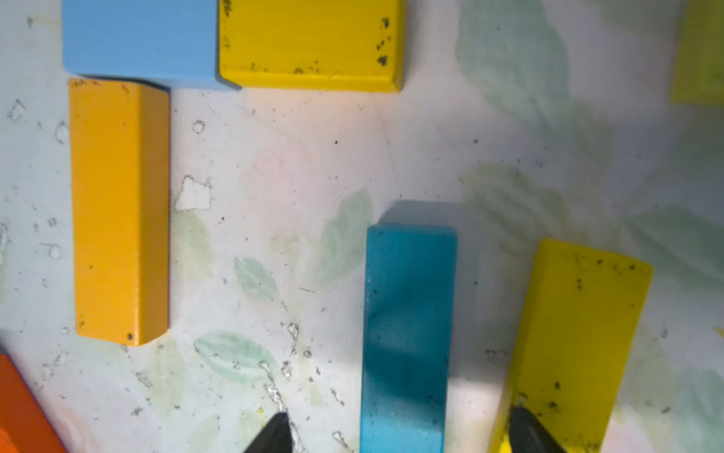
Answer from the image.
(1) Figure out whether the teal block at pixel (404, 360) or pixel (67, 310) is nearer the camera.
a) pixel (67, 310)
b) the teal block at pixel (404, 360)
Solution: b
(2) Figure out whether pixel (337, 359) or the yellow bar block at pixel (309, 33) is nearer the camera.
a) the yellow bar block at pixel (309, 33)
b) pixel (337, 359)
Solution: a
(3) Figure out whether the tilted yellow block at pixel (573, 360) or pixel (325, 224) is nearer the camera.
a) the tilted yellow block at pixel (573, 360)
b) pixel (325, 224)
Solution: a
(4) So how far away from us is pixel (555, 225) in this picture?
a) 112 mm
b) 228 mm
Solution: a
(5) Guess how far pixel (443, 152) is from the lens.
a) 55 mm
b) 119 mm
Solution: b
